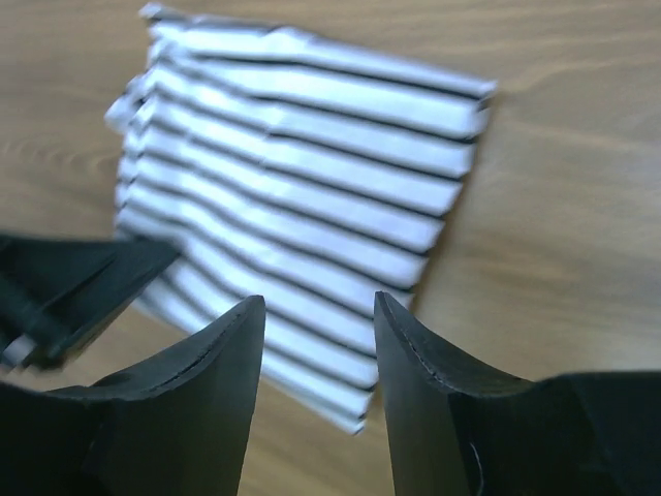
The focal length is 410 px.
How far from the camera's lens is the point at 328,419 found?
0.255 m

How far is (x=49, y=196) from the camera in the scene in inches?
14.42

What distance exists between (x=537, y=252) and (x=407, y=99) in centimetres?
9.1

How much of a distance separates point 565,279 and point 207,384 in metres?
0.160

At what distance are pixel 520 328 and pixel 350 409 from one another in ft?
0.329

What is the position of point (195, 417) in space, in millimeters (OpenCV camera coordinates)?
(-26, 31, 76)

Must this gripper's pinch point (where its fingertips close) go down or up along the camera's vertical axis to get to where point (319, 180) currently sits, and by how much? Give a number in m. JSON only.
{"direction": "up", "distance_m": 0.056}

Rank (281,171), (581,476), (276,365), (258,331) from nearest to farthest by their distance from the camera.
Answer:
(581,476) → (258,331) → (281,171) → (276,365)

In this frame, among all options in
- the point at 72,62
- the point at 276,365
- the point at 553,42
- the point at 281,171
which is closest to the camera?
the point at 553,42

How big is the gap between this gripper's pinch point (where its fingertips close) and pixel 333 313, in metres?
0.074

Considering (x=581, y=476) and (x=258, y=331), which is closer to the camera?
(x=581, y=476)

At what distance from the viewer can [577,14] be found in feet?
0.520

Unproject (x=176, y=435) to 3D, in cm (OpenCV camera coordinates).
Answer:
(-2.6, 3.0, 6.7)

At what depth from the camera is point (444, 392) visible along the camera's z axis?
0.199ft

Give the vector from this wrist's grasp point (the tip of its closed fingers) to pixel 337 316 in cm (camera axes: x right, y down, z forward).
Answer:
(0.8, 1.6, 7.2)

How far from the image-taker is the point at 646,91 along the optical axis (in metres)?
0.153

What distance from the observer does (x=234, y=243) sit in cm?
24.4

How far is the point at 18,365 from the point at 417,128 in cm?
21.6

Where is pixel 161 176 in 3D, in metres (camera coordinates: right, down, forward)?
(-0.111, -0.049, 0.265)

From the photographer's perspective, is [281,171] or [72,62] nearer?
[281,171]

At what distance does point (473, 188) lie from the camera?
18.9cm

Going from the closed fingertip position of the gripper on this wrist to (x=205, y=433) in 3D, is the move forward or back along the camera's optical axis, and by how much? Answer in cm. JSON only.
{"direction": "back", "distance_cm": 6.9}

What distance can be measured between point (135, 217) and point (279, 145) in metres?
0.125

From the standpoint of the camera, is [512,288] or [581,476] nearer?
[581,476]

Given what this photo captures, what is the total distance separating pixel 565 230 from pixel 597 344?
5.2 cm

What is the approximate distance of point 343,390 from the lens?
0.740ft

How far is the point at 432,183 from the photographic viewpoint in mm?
192
